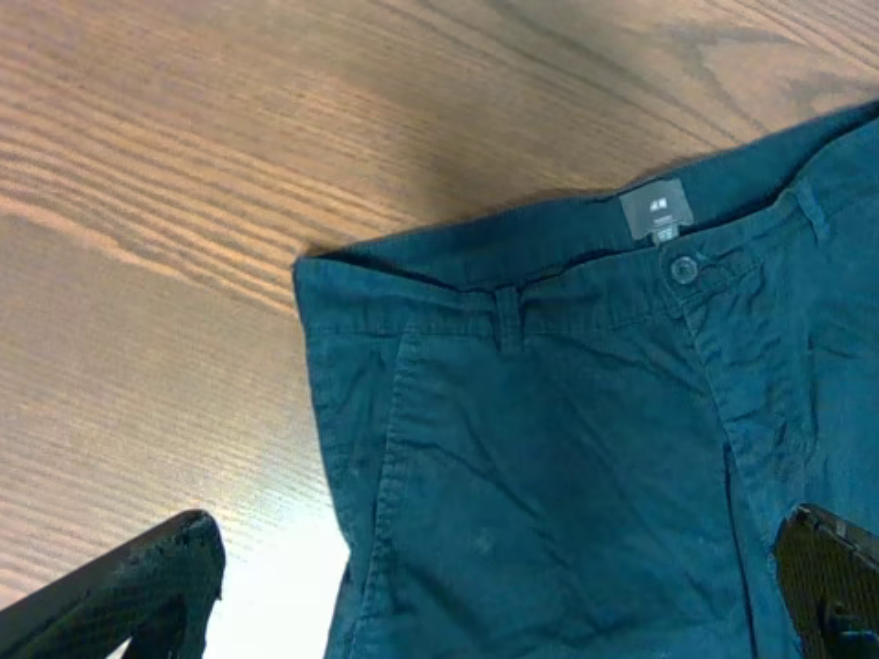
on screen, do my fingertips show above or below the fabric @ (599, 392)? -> below
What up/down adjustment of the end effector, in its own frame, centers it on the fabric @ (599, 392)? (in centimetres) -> 11.5 centimetres down
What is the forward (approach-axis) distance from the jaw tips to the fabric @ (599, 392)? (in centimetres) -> roughly 22.9 centimetres
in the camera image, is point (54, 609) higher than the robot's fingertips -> no
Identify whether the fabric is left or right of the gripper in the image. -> right
